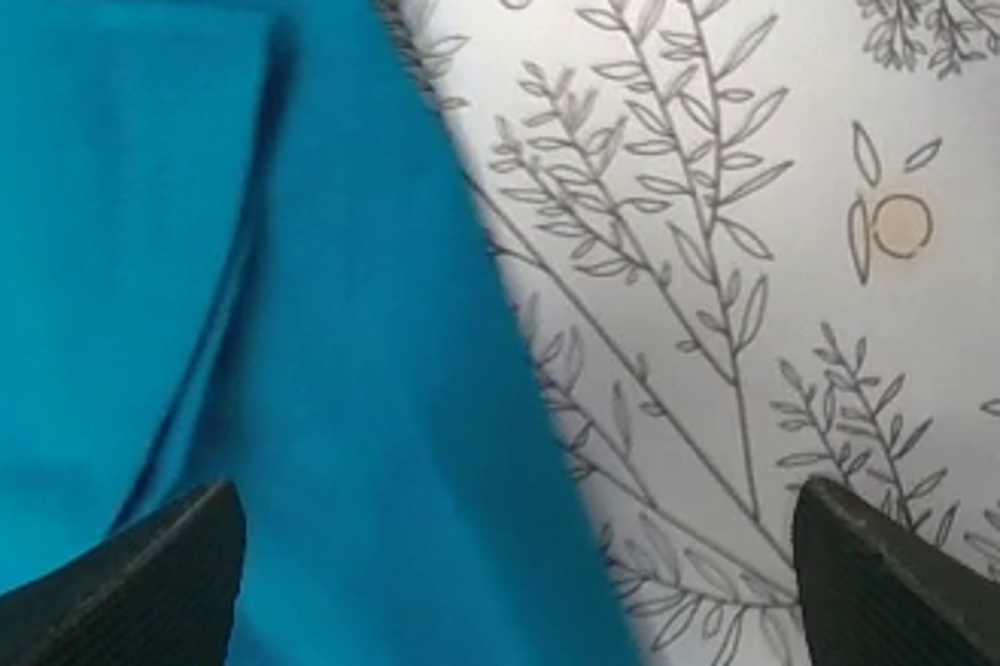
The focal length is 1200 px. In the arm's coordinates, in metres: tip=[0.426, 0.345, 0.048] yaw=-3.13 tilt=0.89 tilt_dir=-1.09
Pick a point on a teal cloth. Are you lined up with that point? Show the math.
Teal cloth: pixel (34, 187)
Where the gripper would land if lowered straight down: (594, 472)
Error right in the picture ≈ -0.108 m
Error up in the picture ≈ 0.041 m
Picture right, in the arm's axes = (cos(yaw), sin(yaw)) = (cos(-3.13), sin(-3.13)) = (-1.000, -0.012)
Picture up, in the arm's axes = (-sin(yaw), cos(yaw)) = (0.012, -1.000)
Move = error right × picture right + error up × picture up = -0.108 × (-1.000, -0.012) + 0.041 × (0.012, -1.000) = (0.108, -0.040) m
New position = tip + move = (0.426, 0.345) + (0.108, -0.040) = (0.534, 0.305) m
Distance to move = √(0.108² + (-0.040)²) = 0.115 m
Lined up (within 0.02 m)? 0.115 ≥ 0.02, so no
